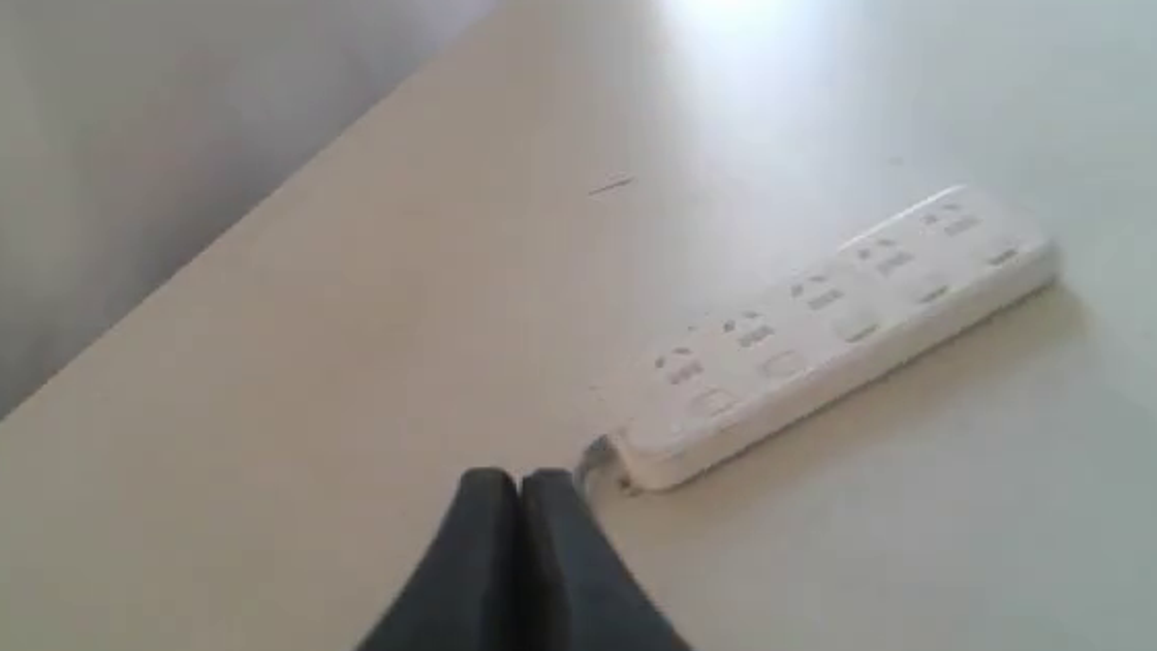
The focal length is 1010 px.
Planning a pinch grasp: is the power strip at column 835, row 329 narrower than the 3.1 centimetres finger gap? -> No.
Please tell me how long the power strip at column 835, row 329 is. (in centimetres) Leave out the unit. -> 23.2
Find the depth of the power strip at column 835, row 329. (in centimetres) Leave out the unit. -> 48.9
